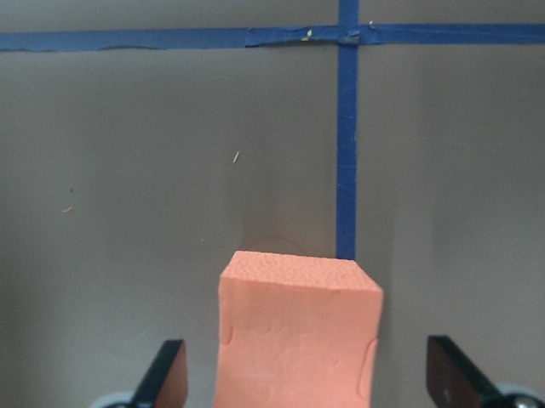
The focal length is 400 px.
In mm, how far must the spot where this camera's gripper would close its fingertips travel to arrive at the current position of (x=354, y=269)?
44

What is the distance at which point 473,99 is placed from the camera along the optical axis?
0.642 feet

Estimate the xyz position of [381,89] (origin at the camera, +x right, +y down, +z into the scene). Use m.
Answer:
(0.053, -0.057, 0.195)

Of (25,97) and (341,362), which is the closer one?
(341,362)

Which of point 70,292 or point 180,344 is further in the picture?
point 70,292

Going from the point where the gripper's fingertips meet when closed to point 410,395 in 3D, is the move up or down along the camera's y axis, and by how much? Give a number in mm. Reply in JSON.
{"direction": "down", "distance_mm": 41}

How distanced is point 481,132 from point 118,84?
0.597 ft

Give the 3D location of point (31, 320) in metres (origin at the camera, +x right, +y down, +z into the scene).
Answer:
(-0.125, 0.060, 0.204)

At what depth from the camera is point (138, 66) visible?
0.642ft

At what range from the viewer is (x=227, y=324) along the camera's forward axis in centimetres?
14.3

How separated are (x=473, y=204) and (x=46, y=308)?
0.737 ft

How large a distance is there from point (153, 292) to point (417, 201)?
0.465 feet

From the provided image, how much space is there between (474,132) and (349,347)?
0.126m

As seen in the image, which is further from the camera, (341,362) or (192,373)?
(192,373)

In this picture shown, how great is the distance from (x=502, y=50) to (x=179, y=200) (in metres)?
0.177

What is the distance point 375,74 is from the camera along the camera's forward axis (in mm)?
195

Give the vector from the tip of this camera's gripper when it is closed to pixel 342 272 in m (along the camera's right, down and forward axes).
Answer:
(0.018, -0.028, 0.013)

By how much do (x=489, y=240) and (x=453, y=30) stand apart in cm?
10.7

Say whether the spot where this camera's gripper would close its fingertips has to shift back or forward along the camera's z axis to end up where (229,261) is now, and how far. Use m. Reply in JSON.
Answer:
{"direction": "forward", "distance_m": 0.041}

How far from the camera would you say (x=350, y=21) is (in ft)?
0.634

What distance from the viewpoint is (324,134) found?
197mm

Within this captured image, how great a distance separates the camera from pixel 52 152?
0.199 meters

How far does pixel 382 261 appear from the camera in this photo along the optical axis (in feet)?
0.658

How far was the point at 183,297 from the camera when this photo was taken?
20.3 cm

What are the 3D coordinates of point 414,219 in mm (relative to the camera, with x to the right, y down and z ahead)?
(71, 7, 199)
